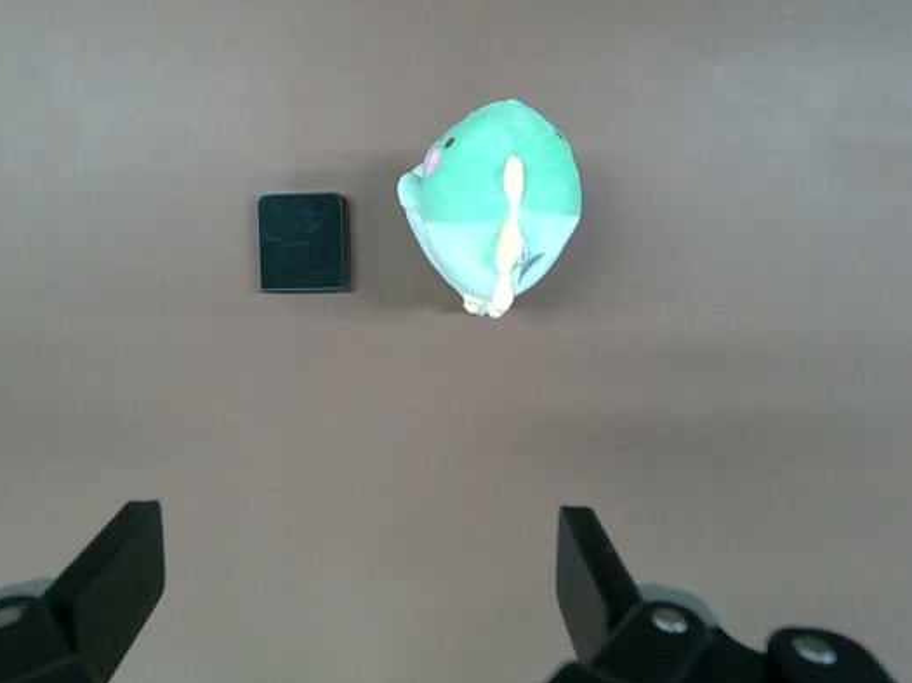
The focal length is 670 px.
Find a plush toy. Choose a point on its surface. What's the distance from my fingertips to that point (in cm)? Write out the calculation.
Where the fingertips would meet: pixel (366, 522), depth ≈ 16.4 cm
Plush toy: pixel (489, 200), depth ≈ 39.8 cm
Forward = object depth − fingertip depth = 39.8 − 16.4 = 23.4 cm
Right of the fingertips ≈ 5.7 cm
Down from the fingertips ≈ -10.5 cm
Distance = √(forward² + right² + down²) = √(23.4² + 5.7² + (-10.5)²) = 26.3 cm
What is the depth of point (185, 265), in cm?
58.3
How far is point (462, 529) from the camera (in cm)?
60.9
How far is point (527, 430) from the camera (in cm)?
59.7
